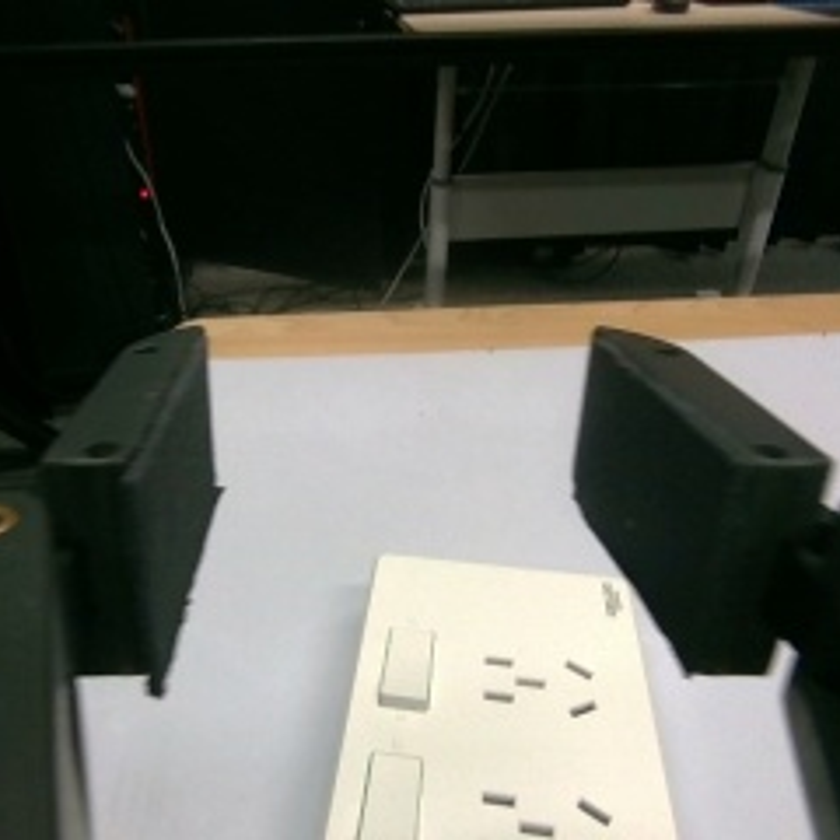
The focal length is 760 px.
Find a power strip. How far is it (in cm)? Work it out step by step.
Pixel: (498, 736)
Opposite edges: (351, 698), (649, 698)
Apparent size = 649 - 351 = 298 px
Real size ≈ 8.3 cm
Depth = focal length * real size / apparent size = 760 * 8.3 / 298 = 21.2 cm
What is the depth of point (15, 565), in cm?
6.8
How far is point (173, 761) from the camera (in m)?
0.222
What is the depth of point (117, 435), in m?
0.081
